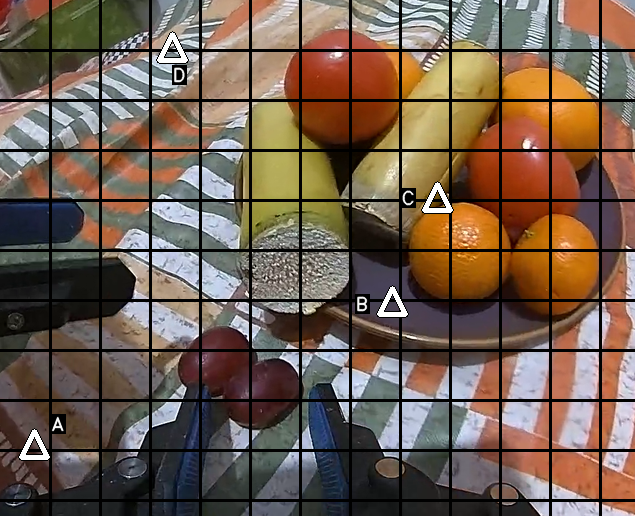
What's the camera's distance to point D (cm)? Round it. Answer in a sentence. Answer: The camera sees point D at a depth of 35 centimeters.
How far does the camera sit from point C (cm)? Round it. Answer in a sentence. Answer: Point C sits 14 centimeters from the camera.
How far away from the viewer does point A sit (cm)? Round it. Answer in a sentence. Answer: The range from the camera to point A is 11 centimeters.
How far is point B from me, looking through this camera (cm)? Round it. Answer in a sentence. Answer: The picture puts point B at a depth of 13 centimeters.
